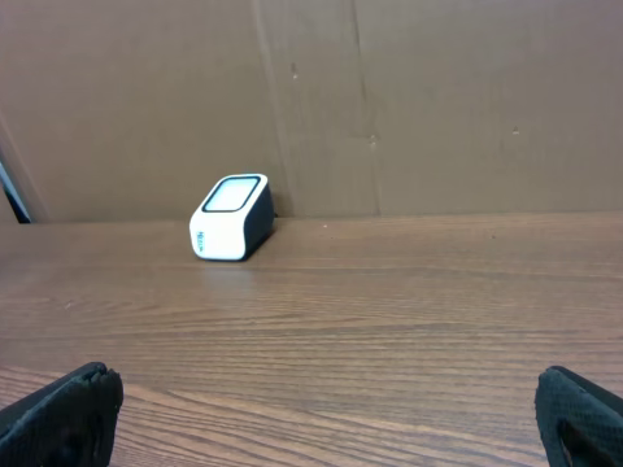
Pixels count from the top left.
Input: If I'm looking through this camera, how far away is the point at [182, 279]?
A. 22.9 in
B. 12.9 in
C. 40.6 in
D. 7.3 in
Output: A. 22.9 in
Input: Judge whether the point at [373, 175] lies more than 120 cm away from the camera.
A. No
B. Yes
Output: A. No
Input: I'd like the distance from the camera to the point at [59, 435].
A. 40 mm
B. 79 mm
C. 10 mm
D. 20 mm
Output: B. 79 mm
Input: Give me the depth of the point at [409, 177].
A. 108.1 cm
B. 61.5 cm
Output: B. 61.5 cm
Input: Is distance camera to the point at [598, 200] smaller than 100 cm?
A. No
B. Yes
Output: B. Yes
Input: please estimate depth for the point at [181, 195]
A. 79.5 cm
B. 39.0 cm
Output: A. 79.5 cm
